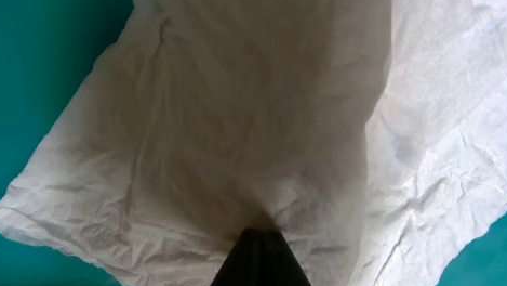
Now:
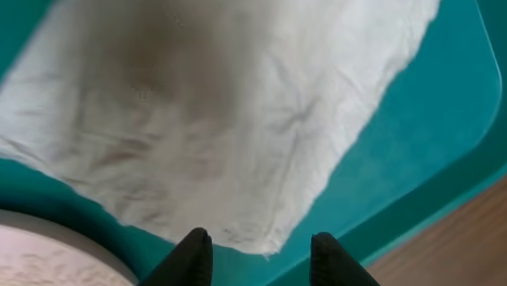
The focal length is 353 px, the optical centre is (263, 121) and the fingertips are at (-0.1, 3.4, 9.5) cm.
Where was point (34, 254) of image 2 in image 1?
out of view
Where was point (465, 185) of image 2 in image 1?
out of view
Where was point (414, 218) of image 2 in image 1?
out of view
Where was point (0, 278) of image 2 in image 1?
out of view
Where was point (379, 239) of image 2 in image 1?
out of view
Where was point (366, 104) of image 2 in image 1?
out of view
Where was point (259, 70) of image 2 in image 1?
[375, 149]
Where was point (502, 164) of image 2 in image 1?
out of view
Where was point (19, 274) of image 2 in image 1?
out of view
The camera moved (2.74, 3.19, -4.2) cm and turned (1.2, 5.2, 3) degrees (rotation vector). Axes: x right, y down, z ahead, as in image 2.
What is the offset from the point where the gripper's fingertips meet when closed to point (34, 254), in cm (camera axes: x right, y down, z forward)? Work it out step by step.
In image 1: out of view, so can't triangulate
Depth ≈ 16.5 cm
Right of the camera ≈ -10.9 cm
Down from the camera ≈ 6.3 cm
Offset = (right, down, depth) − fingertips = (-10.9, 6.3, 16.5) − (-0.1, 3.4, 9.5) = (-10.8, 2.9, 7.0) cm
Between the fingers? no
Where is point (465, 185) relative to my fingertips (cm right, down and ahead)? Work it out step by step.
In image 1: out of view, so can't triangulate
Depth ≈ 19.5 cm
Right of the camera ≈ 11.3 cm
Down from the camera ≈ 3.6 cm
Offset = (right, down, depth) − fingertips = (11.3, 3.6, 19.5) − (-0.1, 3.4, 9.5) = (11.4, 0.2, 10.0) cm
Between the fingers? no
